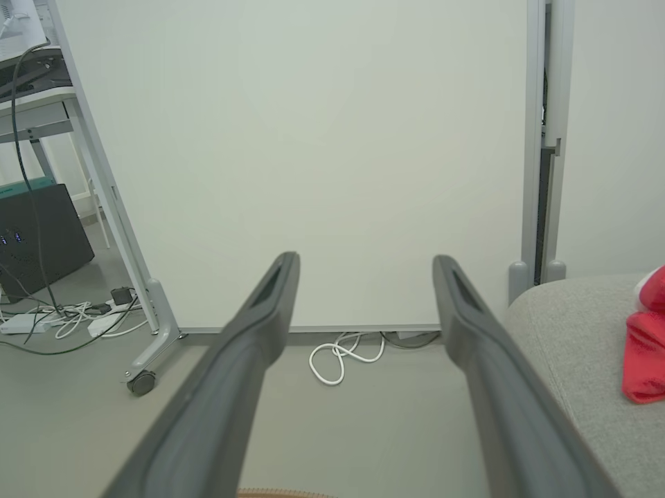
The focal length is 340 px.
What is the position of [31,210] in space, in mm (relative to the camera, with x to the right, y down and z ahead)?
(-1445, -185, 1719)

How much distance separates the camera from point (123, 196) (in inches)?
35.59

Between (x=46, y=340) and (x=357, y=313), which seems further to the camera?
(x=46, y=340)

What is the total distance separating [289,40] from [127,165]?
0.504 meters

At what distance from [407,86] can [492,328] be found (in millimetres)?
658

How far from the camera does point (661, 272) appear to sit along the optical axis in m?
0.251

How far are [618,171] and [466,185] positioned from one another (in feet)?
0.950

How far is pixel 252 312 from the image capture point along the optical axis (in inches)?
3.38

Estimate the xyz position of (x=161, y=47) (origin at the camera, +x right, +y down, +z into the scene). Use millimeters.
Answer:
(-356, -421, 726)

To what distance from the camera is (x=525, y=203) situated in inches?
26.08

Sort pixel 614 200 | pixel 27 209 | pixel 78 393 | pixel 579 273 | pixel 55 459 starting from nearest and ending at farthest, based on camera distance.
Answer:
pixel 614 200
pixel 579 273
pixel 55 459
pixel 78 393
pixel 27 209

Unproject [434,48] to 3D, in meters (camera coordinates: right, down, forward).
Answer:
(0.186, -0.368, 0.595)

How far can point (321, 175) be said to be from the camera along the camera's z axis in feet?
2.459

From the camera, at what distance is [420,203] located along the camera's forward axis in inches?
28.29

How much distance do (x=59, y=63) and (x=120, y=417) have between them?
930 millimetres

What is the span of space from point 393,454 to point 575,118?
71.7cm

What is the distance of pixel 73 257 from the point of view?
2.031 meters

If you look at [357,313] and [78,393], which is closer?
[357,313]

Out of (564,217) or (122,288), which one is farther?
(122,288)

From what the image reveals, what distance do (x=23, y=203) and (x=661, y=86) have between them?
7.656 feet

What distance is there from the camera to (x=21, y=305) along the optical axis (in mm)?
1617

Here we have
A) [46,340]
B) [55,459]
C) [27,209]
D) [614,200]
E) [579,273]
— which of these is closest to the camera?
[614,200]

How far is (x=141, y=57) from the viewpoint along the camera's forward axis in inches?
29.35
